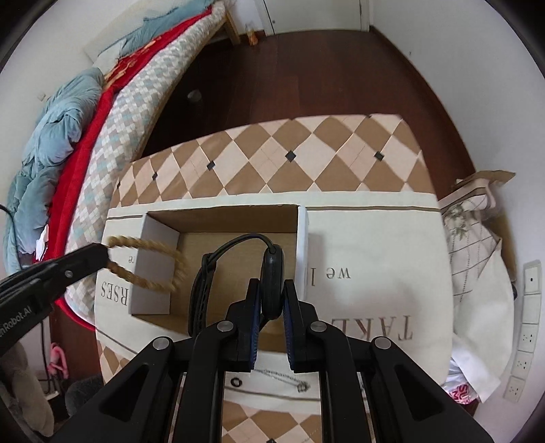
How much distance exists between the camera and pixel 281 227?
0.222 metres

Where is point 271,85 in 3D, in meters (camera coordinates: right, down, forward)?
(0.003, -0.818, 0.971)

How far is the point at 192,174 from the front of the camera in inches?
11.85

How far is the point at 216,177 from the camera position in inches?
11.30

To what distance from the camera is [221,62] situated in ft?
3.996

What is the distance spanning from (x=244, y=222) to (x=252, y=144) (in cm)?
13.8

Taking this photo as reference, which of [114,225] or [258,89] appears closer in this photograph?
[114,225]

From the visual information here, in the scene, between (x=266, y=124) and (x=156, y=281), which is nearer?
(x=156, y=281)

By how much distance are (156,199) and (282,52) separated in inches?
57.72

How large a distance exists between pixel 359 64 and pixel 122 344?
5.268ft

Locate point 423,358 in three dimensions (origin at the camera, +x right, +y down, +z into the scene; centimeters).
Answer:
(17.4, 14.4, 15.8)

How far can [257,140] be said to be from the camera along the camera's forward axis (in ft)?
0.951

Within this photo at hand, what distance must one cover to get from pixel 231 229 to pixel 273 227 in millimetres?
53

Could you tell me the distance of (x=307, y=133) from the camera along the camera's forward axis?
10.79 inches

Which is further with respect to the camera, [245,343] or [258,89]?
[258,89]

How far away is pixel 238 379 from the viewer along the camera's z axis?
200 mm

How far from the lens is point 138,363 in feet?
0.171
